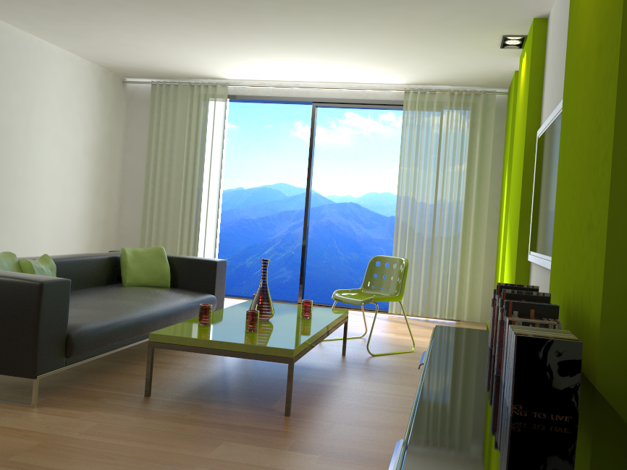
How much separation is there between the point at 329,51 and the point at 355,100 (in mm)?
1466

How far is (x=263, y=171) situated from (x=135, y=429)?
1101 cm

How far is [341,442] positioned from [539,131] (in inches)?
104

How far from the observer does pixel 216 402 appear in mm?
3493

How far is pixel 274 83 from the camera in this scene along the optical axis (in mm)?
7717

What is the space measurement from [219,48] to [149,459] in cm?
455

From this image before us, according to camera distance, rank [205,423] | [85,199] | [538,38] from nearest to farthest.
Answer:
[205,423] < [538,38] < [85,199]

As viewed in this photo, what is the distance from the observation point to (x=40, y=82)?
650 cm

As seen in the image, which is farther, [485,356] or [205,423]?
[205,423]

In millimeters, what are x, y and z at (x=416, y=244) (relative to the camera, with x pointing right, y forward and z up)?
(1164, 7218, -109)

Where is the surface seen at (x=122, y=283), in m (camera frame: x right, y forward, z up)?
(-1.54, 5.24, -0.39)

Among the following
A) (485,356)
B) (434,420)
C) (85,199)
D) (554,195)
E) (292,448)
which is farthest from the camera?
(85,199)

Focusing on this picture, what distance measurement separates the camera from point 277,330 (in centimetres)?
384

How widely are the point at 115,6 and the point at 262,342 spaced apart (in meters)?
3.29

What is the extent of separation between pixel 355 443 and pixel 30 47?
5260mm

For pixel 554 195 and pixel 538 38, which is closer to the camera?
pixel 554 195

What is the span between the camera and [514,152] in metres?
5.62

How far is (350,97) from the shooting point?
752 cm

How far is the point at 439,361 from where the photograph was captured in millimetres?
2131

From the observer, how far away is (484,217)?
7053 millimetres

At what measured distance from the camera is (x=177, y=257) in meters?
5.50

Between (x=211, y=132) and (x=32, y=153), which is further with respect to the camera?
(x=211, y=132)

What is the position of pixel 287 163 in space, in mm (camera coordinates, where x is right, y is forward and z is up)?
(-552, 13824, 1555)
